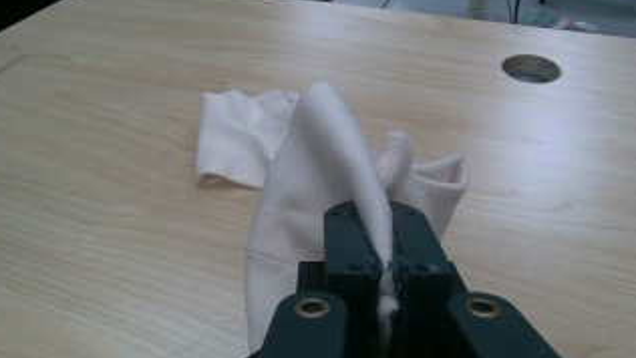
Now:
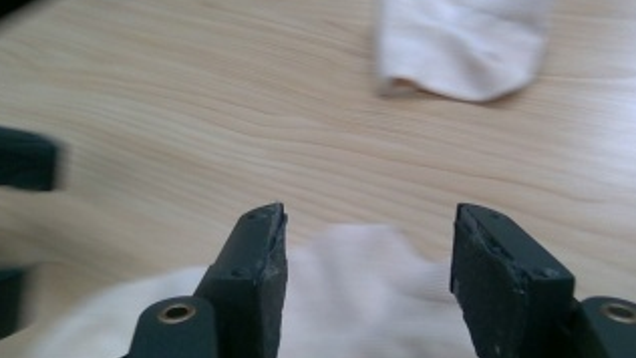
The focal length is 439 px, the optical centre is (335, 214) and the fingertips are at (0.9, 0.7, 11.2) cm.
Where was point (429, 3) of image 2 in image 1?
[239, 108]
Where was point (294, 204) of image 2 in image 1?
[115, 284]
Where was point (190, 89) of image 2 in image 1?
[36, 179]
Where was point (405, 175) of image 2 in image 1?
[206, 256]
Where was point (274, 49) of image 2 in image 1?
[117, 141]
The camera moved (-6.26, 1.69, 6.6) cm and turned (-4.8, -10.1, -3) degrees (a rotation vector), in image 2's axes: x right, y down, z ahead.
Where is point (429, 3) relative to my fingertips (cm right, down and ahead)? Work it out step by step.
Match in image 1: (239, 108)
Lens distortion: small
Without the rotation = (239, 108) rotated by (4.8, 10.1, 3) degrees = (323, 68)
Shift in x = 323 - 429 = -106 px
Pixels from centre = 323 - 335 = -12 px
Depth = (focal length × move right - pixels from centre × move ahead) / shift = (439 × (-6.26) - (-12) × 6.6) / (-106) = (-2748.14 - (-79.2)) / (-106) = -2668.94 / (-106) = 25.2 cm
Right of the camera ≈ 5.5 cm
Down from the camera ≈ -12.3 cm
Offset = (right, down, depth) - fingertips = (5.5, -12.3, 25.2) - (0.9, 0.7, 11.2) = (4.6, -13.0, 14.0) cm
Between the fingers? no
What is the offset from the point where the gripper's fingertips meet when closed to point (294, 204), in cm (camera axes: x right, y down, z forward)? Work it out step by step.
Match in image 1: (115, 284)
Lens distortion: small
Without the rotation = (115, 284) rotated by (4.8, 10.1, 3) degrees = (204, 234)
Shift in x = 204 - 294 = -90 px
Pixels from centre = 204 - 335 = -131 px
Depth = (focal length × move right - pixels from centre × move ahead) / shift = (439 × (-6.26) - (-131) × 6.6) / (-90) = (-2748.14 - (-864.6)) / (-90) = -1883.54 / (-90) = 20.9 cm
Right of the camera = (x - centre x) × depth / focal length = (294 - 335) × 20.9 / 439 = -2.0 cm
Down from the camera = (y - centre y) × depth / focal length = (204 - 214) × 20.9 / 439 = -0.5 cm
Offset = (right, down, depth) - fingertips = (-2.0, -0.5, 20.9) - (0.9, 0.7, 11.2) = (-2.9, -1.2, 9.7) cm
Between the fingers? no
